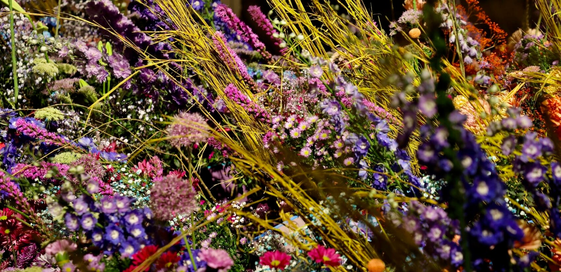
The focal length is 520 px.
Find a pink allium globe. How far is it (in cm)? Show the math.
Position in the image: (172, 197)
Opposite edges: (149, 202), (194, 193)
Apparent size = √((194 − 149)² + (202 − 193)²) = 46 px
Actual size ≈ 7.0 cm
Depth = focal length × actual size ÷ apparent size = 520 × 7.0 ÷ 46 = 79.1 cm
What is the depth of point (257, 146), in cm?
115.7
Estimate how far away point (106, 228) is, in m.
0.720
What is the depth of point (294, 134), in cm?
109.7
